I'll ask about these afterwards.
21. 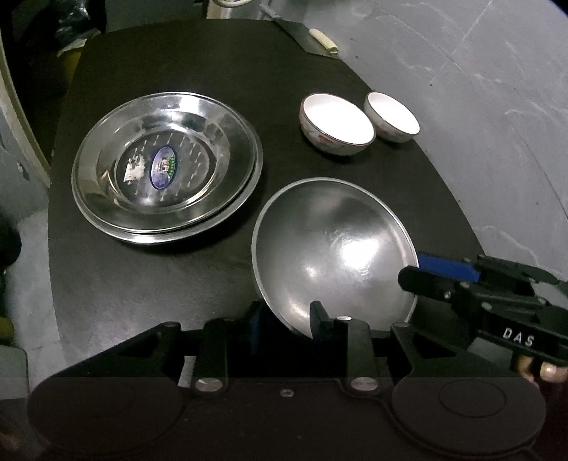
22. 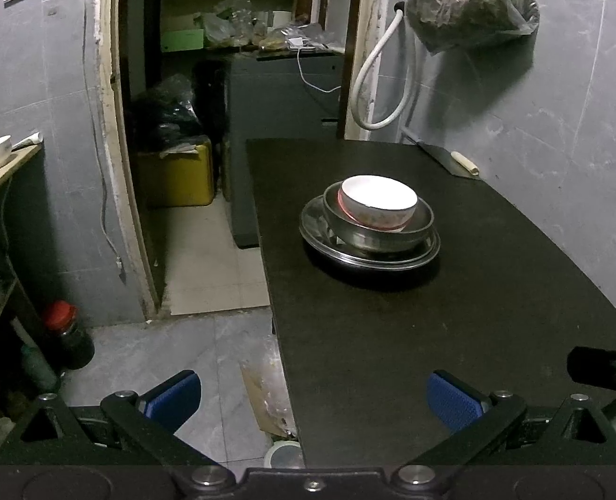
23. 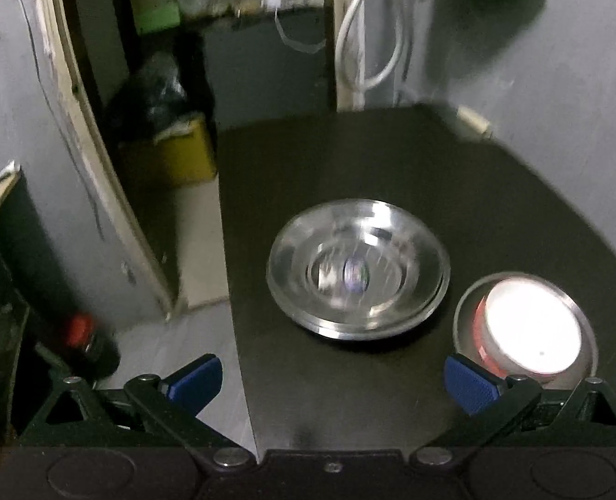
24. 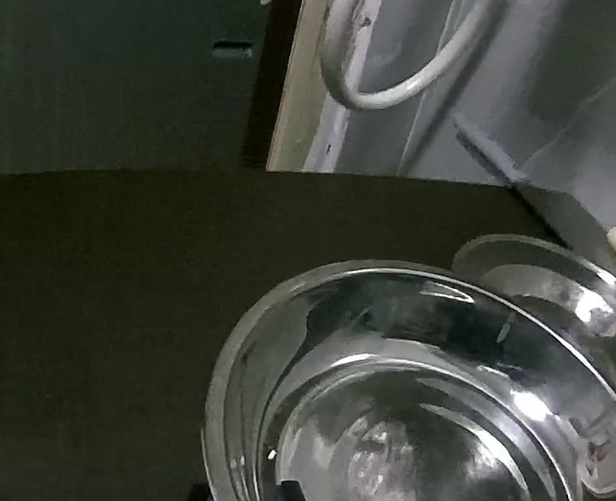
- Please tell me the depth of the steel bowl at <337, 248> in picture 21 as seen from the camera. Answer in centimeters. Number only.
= 19
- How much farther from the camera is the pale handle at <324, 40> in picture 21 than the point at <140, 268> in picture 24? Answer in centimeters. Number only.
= 10
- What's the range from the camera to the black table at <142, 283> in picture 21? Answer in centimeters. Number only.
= 18
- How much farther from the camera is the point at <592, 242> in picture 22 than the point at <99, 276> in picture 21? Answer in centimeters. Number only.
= 26
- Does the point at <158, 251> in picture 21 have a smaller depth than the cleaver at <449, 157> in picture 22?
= yes
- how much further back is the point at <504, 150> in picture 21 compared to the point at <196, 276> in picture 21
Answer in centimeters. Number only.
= 5
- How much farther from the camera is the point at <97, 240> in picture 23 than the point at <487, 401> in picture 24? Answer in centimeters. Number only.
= 72
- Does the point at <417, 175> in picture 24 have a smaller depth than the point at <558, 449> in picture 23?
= no
